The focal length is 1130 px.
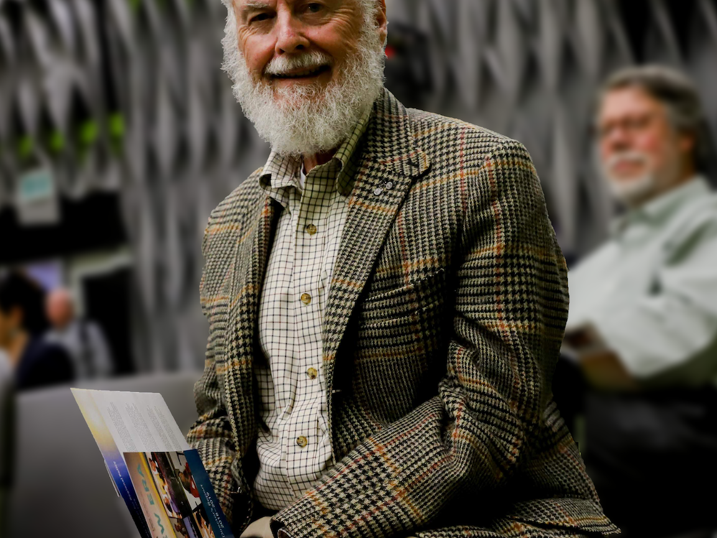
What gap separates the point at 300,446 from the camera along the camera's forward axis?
113 centimetres

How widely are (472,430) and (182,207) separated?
608 cm

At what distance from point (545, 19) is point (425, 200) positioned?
4.73m

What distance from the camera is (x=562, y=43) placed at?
221 inches

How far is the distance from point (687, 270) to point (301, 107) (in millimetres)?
1456

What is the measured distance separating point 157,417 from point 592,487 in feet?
1.48

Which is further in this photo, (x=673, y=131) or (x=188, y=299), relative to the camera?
(x=188, y=299)

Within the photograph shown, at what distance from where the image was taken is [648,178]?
250 centimetres

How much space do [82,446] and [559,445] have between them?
1.47 metres

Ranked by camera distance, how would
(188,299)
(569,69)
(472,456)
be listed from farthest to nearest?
(188,299)
(569,69)
(472,456)

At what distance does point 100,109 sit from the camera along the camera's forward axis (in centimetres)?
734

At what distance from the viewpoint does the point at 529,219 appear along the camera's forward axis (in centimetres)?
111

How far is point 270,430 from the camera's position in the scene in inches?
46.4

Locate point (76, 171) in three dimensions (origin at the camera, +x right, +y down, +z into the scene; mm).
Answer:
(-1884, -654, 7587)

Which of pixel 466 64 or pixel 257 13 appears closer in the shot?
pixel 257 13

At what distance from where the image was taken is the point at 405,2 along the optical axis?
19.7ft

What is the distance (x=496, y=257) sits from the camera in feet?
3.55

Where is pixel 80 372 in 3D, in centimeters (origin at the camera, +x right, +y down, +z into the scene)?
(-174, 65, 714)

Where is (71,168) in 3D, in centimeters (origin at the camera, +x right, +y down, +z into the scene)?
(-192, -67, 760)

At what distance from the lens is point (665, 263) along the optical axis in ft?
7.99

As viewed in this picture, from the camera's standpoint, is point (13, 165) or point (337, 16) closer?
point (337, 16)

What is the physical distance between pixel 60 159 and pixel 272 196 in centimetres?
677

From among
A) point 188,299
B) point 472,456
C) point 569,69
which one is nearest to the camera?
point 472,456
